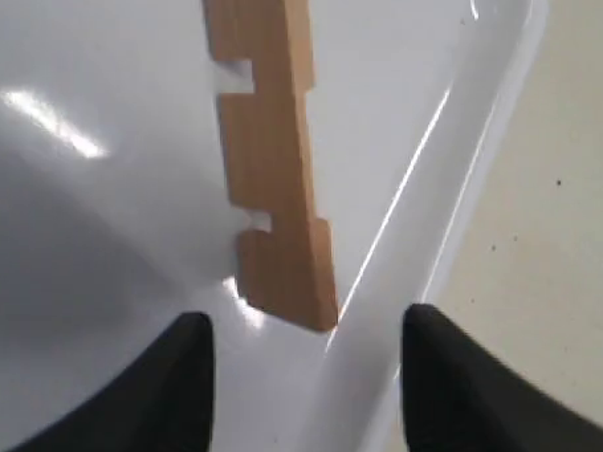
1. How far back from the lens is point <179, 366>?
~93 mm
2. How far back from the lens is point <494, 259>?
~191 mm
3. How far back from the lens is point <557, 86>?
~189 mm
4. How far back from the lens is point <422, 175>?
~170 mm
